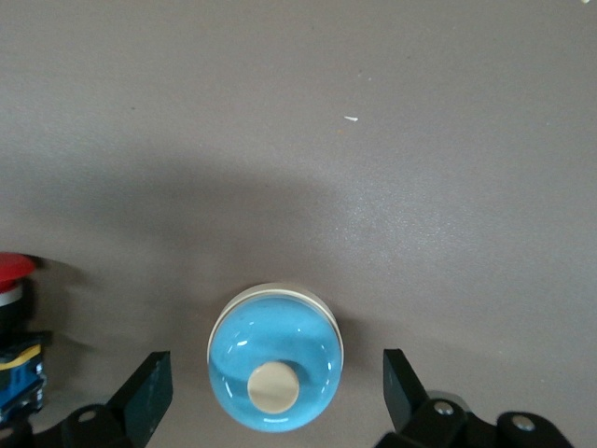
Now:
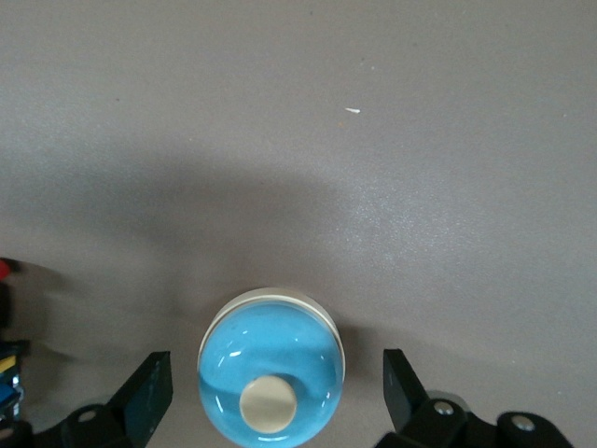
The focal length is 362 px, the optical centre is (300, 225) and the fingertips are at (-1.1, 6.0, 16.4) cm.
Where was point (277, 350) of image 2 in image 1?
[281, 339]
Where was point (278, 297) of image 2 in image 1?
[281, 291]
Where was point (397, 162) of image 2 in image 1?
[392, 167]
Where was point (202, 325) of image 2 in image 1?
[212, 317]
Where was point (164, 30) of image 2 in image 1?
[176, 43]
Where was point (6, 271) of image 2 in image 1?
[31, 267]
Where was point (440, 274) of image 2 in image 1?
[432, 271]
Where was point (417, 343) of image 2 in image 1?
[410, 334]
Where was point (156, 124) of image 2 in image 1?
[168, 131]
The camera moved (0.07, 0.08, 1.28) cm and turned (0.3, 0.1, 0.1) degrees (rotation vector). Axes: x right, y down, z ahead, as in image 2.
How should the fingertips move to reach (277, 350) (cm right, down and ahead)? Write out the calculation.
Same point in image 1: (281, 339)
Lens distortion: small
Corrected for the turn = (281, 339) rotated by (-0.3, -0.1, -0.1) degrees = (281, 341)
Shift in y = 341 - 350 = -9 px, too small to triangulate
Estimated depth ≈ 13.3 cm
Right of the camera = (x - centre x) * depth / focal length = (277 - 300) * 13.3 / 362 = -0.8 cm
Down from the camera = (y - centre y) * depth / focal length = (350 - 225) * 13.3 / 362 = 4.6 cm
Offset = (right, down, depth) - fingertips = (-0.8, 4.6, 13.3) - (-1.1, 6.0, 16.4) = (0.3, -1.4, -3.1) cm
Between the fingers? maybe
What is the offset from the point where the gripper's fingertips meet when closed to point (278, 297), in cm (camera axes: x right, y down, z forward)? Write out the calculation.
Same point in image 1: (281, 291)
Lens distortion: small
Corrected for the turn = (281, 291) rotated by (-0.3, -0.1, -0.1) degrees = (280, 293)
Shift in y = 293 - 297 = -4 px, too small to triangulate
Estimated depth ≈ 15.4 cm
Right of the camera = (x - centre x) * depth / focal length = (278 - 300) * 15.4 / 362 = -0.9 cm
Down from the camera = (y - centre y) * depth / focal length = (297 - 225) * 15.4 / 362 = 3.1 cm
Offset = (right, down, depth) - fingertips = (-0.9, 3.1, 15.4) - (-1.1, 6.0, 16.4) = (0.2, -2.9, -1.0) cm
Between the fingers? no
